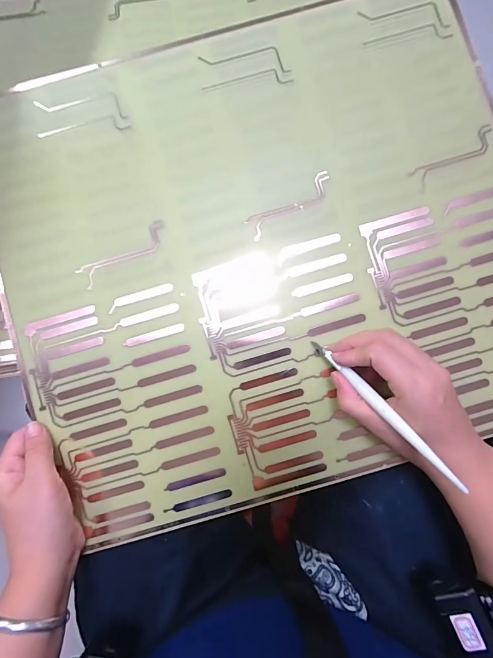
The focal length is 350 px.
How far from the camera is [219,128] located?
0.328 metres

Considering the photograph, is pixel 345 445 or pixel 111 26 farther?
pixel 111 26

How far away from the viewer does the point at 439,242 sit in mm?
317

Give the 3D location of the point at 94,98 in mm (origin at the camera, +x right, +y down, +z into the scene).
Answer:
(-142, -214, 326)

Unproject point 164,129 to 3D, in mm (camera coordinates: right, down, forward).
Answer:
(-77, -186, 327)

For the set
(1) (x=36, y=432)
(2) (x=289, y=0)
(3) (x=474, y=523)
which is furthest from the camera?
(2) (x=289, y=0)

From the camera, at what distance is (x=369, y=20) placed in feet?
1.103

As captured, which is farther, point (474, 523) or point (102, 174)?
point (102, 174)

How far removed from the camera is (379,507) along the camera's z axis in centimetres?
31.3

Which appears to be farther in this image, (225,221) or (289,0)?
(289,0)

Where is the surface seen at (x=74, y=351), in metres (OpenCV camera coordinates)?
(-0.156, 0.020, 0.315)

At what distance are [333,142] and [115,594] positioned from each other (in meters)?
0.472

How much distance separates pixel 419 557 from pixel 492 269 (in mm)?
267

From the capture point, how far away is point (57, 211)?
1.028 feet

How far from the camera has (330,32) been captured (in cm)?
33.5

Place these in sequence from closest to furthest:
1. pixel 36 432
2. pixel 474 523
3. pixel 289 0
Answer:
1. pixel 474 523
2. pixel 36 432
3. pixel 289 0

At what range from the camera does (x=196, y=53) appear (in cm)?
33.2

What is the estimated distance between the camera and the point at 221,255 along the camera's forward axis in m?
0.319

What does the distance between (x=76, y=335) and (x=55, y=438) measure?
0.093 metres

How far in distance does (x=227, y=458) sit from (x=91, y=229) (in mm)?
239

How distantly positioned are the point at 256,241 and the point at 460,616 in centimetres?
33.2

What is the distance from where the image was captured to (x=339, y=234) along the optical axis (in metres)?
0.318

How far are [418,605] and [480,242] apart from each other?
0.323 meters
